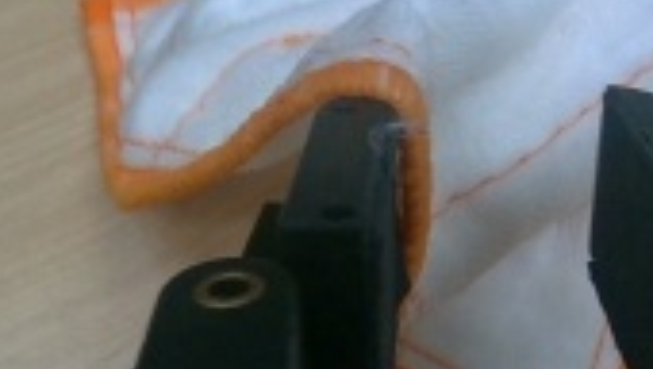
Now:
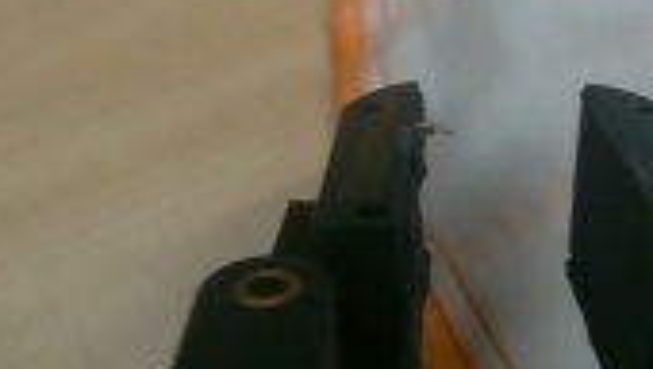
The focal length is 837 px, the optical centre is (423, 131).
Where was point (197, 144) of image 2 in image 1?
[58, 103]
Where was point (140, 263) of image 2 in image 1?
[9, 188]
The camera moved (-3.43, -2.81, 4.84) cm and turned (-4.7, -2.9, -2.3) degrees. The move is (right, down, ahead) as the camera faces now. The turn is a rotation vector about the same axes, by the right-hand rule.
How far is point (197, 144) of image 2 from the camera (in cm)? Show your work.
Match in image 1: (58, 103)
Lens distortion: small
Without the rotation = (58, 103) rotated by (4.7, 2.9, 2.3) degrees = (108, 22)
Parallax in y = 22 - 144 = -122 px
Pixels from centre = 22 - 131 = -109 px
Depth = (focal length * move down - pixels from centre * move ahead) / parallax = (837 * (-2.81) - (-109) * 4.84) / (-122) = (-2351.97 - (-527.56)) / (-122) = -1824.41 / (-122) = 15.0 cm
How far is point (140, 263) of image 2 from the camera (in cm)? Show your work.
Match in image 1: (9, 188)
Lens distortion: small
Without the rotation = (9, 188) rotated by (4.7, 2.9, 2.3) degrees = (60, 103)
Parallax in y = 103 - 263 = -160 px
Pixels from centre = 103 - 131 = -28 px
Depth = (focal length * move down - pixels from centre * move ahead) / parallax = (837 * (-2.81) - (-28) * 4.84) / (-160) = (-2351.97 - (-135.52)) / (-160) = -2216.45 / (-160) = 13.9 cm
